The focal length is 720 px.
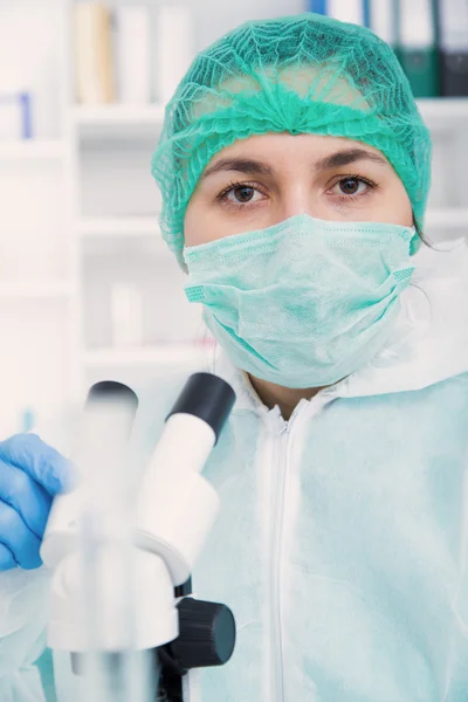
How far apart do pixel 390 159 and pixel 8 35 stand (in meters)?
2.05

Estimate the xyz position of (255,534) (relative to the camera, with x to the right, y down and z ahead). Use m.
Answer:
(0.02, 0.21, 0.83)

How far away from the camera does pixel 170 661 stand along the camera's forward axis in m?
0.45

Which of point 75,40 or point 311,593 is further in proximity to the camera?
point 75,40

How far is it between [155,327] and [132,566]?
6.85 feet

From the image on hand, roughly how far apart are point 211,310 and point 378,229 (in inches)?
8.7

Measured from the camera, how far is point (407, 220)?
2.99 feet

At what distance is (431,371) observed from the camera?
33.3 inches

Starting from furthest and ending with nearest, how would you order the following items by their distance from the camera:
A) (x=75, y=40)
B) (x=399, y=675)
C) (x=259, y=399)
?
(x=75, y=40) → (x=259, y=399) → (x=399, y=675)

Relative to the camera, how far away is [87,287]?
8.08 ft

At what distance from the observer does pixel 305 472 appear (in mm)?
846

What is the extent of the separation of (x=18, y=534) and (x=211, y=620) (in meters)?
0.27

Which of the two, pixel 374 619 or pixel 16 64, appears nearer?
pixel 374 619

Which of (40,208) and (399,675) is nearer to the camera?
(399,675)

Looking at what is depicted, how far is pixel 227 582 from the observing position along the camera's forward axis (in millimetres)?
821

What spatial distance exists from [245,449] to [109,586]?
539mm

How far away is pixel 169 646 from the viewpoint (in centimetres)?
44

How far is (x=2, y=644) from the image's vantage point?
0.79m

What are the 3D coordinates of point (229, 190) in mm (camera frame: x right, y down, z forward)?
(-5, -195, 878)

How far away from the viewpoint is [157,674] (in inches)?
17.6

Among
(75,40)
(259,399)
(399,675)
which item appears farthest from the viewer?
(75,40)

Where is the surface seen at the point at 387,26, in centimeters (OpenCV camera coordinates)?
(45, -95, 212)

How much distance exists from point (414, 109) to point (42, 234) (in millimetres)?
1799
